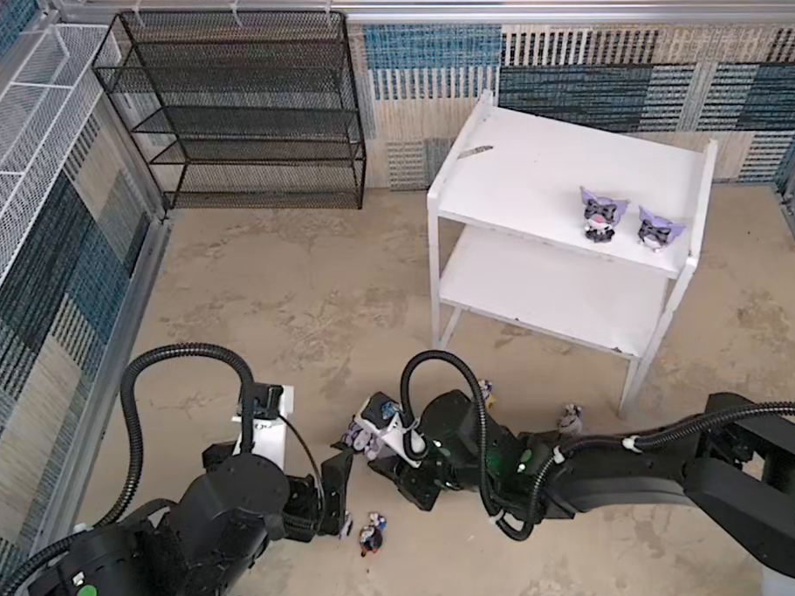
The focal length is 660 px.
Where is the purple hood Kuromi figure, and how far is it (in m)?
(654, 232), 0.680 m
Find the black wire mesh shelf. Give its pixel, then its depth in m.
(231, 120), 1.140 m
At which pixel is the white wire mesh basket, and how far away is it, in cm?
(29, 137), 82.3 cm
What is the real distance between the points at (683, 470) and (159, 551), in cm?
40.2
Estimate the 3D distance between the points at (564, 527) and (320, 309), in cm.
49.4
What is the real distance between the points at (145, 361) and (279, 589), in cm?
47.1
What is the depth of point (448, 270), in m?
0.914
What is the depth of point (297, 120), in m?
1.147
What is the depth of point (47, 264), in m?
0.933
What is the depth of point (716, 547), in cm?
83.5
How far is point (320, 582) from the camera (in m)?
0.817
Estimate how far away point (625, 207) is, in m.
0.676
